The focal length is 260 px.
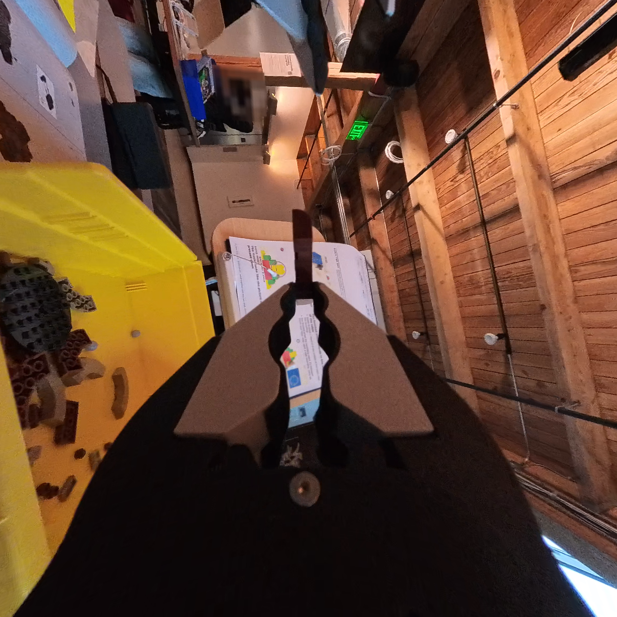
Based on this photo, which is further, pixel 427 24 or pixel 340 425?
pixel 427 24

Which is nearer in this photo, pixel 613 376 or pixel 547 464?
pixel 613 376

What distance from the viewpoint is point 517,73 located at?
212.4 centimetres

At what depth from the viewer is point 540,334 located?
243.6cm

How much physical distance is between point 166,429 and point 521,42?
3.576m

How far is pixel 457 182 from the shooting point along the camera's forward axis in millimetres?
3033

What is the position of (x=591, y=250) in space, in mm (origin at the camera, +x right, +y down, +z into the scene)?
(2165, -444, 1981)

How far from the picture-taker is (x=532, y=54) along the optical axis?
6.942 feet

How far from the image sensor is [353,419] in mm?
68

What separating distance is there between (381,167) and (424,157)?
1.148 metres

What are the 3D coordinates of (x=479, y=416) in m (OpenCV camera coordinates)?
(2.160, 1.366, 3.261)

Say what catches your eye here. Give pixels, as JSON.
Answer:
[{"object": "bin", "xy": [133, 267]}]

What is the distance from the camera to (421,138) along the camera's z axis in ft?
10.932

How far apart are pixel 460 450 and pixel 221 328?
508mm

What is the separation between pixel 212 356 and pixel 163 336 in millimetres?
332

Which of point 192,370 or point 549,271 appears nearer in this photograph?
point 192,370

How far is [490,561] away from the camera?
41 mm

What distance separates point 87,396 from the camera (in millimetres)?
239
